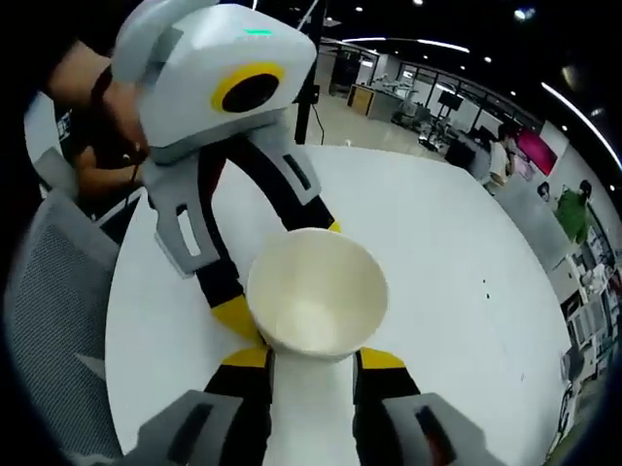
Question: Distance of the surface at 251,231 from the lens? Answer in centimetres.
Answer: The depth is 28.1 cm.

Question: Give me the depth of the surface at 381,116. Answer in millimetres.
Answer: The camera is 3487 mm from the surface at 381,116.

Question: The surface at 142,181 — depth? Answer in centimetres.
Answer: Around 7.6 cm.

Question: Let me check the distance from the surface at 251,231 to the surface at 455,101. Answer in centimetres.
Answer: Roughly 398.2 cm.

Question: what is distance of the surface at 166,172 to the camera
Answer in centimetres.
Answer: I'd say 8.1 cm.

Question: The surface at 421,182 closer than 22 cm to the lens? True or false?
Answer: False.

